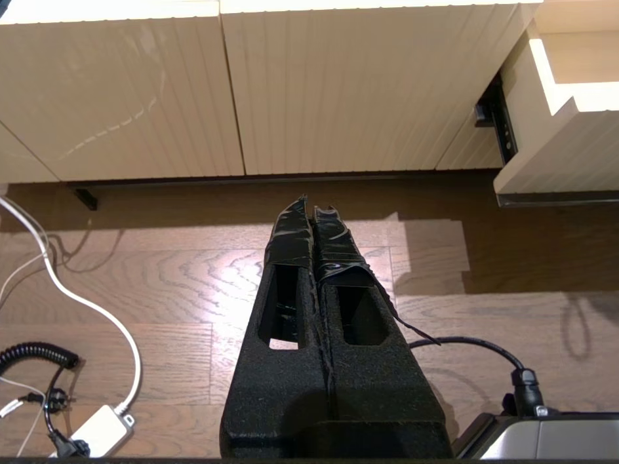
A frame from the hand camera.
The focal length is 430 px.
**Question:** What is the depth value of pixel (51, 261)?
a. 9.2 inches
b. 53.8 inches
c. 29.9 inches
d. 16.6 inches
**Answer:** c. 29.9 inches

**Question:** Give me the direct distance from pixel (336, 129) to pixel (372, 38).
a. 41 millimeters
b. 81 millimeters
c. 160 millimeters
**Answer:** c. 160 millimeters

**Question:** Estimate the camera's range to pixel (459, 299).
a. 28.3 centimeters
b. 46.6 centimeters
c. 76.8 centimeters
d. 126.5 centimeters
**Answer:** c. 76.8 centimeters

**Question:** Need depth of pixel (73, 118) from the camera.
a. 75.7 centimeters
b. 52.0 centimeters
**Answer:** b. 52.0 centimeters

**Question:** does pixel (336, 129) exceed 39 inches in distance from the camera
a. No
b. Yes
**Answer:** a. No

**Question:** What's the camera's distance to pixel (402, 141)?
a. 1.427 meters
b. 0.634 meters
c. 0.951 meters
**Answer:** b. 0.634 meters

